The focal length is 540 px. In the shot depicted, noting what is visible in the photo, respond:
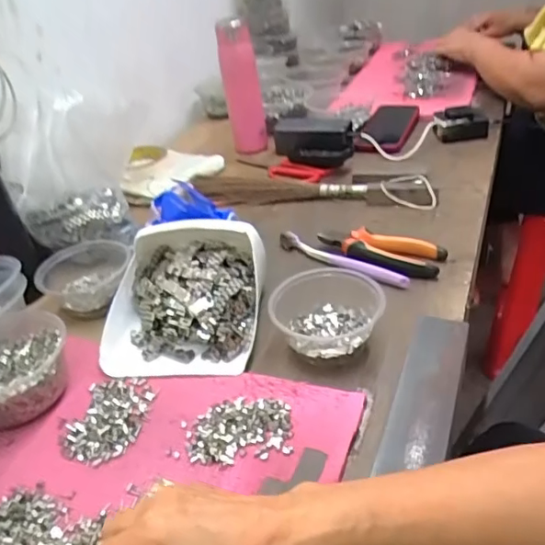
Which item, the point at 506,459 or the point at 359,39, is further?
the point at 359,39

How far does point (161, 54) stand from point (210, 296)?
27.65 inches

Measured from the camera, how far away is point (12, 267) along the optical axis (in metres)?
0.57

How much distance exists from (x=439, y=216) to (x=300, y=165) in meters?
0.25

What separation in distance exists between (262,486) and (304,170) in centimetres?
56.5

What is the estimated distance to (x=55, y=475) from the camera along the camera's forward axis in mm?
430

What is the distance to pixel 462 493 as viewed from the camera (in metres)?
0.30

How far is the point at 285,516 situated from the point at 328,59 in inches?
44.57

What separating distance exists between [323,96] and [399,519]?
90.2cm

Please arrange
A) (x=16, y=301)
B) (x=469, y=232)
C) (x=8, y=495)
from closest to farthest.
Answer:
(x=8, y=495) < (x=16, y=301) < (x=469, y=232)

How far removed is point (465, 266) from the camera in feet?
2.01

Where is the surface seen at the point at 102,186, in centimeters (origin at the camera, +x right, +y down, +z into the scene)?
(-23.3, -11.8, 73.8)

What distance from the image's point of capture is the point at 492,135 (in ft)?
2.92

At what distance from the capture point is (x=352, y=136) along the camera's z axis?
3.064 ft

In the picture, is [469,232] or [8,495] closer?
[8,495]

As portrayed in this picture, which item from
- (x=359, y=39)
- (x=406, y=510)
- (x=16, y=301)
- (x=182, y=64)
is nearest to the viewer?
(x=406, y=510)

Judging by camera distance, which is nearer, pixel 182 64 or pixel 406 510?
pixel 406 510

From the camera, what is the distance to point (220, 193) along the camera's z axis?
81.6 centimetres

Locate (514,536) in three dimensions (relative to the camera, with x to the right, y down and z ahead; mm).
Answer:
(131, 143, 291)

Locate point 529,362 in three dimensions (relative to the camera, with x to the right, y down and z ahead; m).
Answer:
(0.415, 0.145, 0.867)

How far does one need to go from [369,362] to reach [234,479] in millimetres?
173

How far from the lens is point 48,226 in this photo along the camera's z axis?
0.67 m

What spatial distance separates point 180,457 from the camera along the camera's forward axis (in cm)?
43.0
